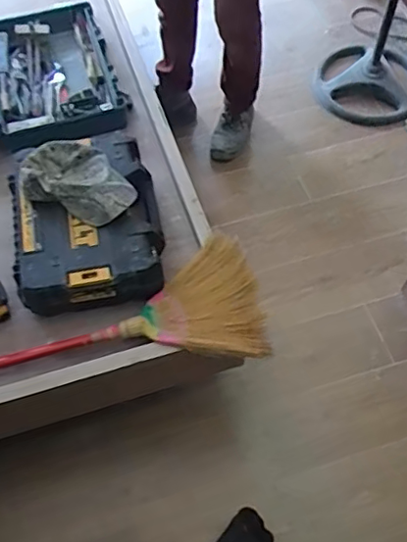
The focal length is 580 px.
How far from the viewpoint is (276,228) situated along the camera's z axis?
179.9 cm

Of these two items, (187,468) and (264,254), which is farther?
(264,254)

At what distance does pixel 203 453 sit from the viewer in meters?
1.483

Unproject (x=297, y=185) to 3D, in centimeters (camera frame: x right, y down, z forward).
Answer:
(30.7, -27.8, 190.5)

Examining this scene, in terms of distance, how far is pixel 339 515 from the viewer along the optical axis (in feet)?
4.589

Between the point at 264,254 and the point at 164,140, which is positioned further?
the point at 264,254

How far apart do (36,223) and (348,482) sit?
0.986 metres

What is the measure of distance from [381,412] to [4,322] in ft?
3.224

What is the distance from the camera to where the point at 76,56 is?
61.99 inches

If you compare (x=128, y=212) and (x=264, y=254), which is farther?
(x=264, y=254)

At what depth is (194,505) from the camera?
1405 mm

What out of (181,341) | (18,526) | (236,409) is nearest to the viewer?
(181,341)

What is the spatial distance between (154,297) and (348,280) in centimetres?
70.8

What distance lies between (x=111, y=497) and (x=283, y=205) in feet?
3.337

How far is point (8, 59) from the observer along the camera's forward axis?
1522 millimetres

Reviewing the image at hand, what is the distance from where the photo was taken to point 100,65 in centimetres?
156.8

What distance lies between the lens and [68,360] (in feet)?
3.837

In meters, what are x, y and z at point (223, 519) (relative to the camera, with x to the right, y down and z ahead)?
(0.048, 0.608, 1.385)

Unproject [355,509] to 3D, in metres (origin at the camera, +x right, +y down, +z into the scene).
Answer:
(0.373, 0.585, 1.402)

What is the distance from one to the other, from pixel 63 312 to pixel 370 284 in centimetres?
92.1

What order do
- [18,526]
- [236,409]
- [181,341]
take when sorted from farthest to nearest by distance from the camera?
[236,409] > [18,526] > [181,341]

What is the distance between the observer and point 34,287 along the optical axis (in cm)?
117.3

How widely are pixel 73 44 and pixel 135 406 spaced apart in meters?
0.992
